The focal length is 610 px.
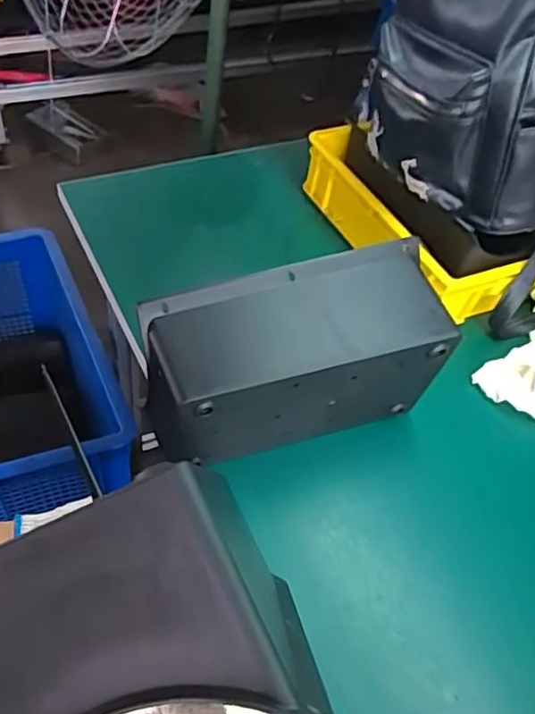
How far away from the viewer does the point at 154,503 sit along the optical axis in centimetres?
22.1

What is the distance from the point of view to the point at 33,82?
6.929ft

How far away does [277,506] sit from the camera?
63.3cm

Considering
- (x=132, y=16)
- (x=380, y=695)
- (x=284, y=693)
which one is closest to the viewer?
(x=284, y=693)

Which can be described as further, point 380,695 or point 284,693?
point 380,695

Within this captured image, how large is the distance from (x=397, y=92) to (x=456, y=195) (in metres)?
0.129

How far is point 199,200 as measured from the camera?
97.5cm

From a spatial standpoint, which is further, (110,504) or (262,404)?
(262,404)

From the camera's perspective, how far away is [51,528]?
217mm

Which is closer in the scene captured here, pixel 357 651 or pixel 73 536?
pixel 73 536

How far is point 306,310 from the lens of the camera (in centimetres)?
59.4

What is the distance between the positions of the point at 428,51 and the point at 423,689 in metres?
0.634

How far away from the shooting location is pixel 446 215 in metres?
0.772

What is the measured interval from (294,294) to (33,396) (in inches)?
30.84

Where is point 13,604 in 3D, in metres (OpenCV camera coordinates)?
(-0.099, 0.096, 0.214)

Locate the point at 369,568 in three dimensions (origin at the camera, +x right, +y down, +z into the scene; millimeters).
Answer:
(97, 208, 579)

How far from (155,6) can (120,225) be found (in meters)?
0.584

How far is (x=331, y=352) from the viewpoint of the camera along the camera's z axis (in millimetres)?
573

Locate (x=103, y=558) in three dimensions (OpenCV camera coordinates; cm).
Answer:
(-6.3, 7.8, 21.7)

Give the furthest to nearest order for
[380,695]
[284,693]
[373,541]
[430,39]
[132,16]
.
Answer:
[132,16], [430,39], [373,541], [380,695], [284,693]

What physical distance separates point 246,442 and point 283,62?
7.307 feet

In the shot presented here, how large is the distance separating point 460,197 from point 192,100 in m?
2.063

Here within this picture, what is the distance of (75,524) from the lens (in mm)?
218
